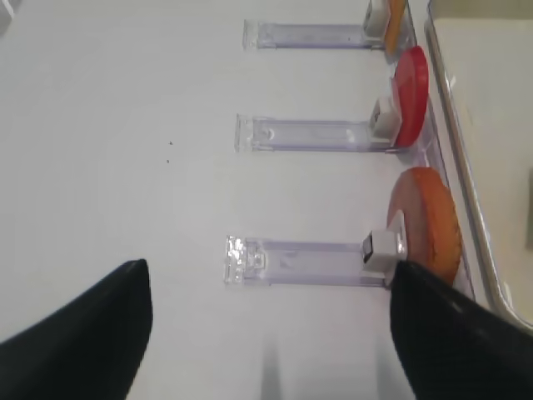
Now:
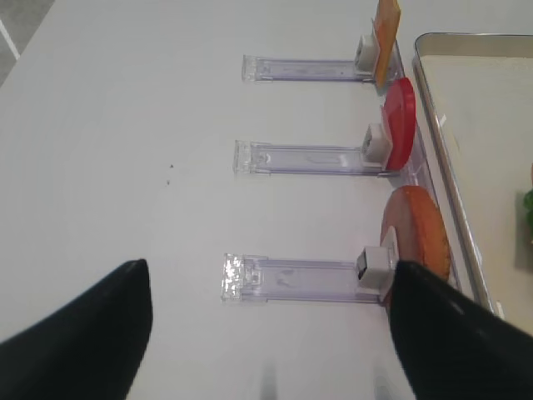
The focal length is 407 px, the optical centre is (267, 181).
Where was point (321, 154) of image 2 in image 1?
[327, 129]
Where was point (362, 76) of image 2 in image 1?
[371, 42]
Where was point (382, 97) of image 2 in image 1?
[392, 66]
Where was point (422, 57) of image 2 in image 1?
[435, 21]
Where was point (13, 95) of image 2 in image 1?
[4, 68]
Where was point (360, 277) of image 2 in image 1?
[365, 261]
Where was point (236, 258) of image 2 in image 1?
[238, 241]
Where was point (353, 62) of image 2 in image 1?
[361, 27]
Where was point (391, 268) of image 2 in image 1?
[399, 253]
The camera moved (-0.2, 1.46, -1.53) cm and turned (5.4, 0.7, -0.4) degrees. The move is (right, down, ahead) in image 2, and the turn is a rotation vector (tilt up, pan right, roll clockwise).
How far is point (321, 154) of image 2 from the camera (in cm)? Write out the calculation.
In image 1: (327, 129)
Lens distortion: small
Corrected for the turn = (327, 129) rotated by (-5.4, -0.7, 0.4) degrees = (322, 168)
Disparity in y = 168 − 154 = 14 px
Pixels from centre = 168 − 181 = -13 px
Depth = (focal length × move down − pixels from centre × move ahead) ÷ disparity = (407 × 1.46 − (-13) × (-1.53)) ÷ 14 = (594.22 − 19.89) ÷ 14 = 574.33 ÷ 14 = 41.0 cm
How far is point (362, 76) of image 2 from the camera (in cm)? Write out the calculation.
In image 1: (371, 42)
Lens distortion: small
Corrected for the turn = (371, 42) rotated by (-5.4, -0.7, 0.4) degrees = (364, 85)
Disparity in y = 85 − 76 = 9 px, too small to triangulate
Estimated depth ≈ 47.7 cm
